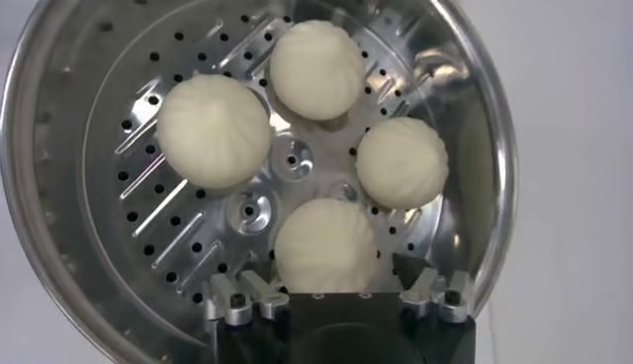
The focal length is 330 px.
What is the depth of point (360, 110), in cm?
27.9
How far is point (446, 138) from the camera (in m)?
0.275
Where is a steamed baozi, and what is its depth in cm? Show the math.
Location: (215, 131)
Endpoints: (180, 82), (246, 179)
Size in pixels = sqrt((246 - 180)^2 + (179 - 82)^2) = 117 px
Physical size ≈ 7.4 cm
Depth = focal length * physical size / size in pixels = 330 * 7.4 / 117 = 20.9 cm
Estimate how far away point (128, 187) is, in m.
0.219
